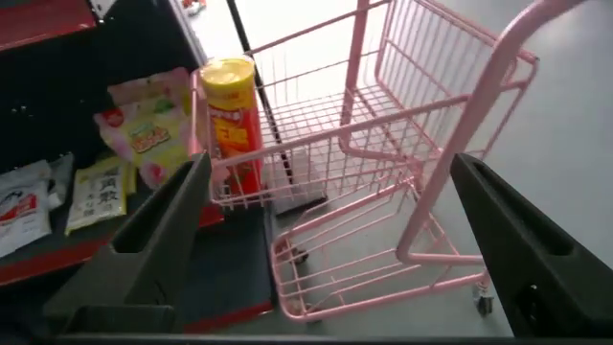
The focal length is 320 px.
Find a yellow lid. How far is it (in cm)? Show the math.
Pixel: (224, 72)
Edges: (200, 74), (253, 69)
Apparent size = sqrt((253 - 200)**2 + (74 - 69)**2) = 53 px
Physical size ~ 6.7 cm
Depth = focal length * physical size / apparent size = 320 * 6.7 / 53 = 40.5 cm
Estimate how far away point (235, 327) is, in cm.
96.0
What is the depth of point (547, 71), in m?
1.591
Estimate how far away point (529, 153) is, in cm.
127.2
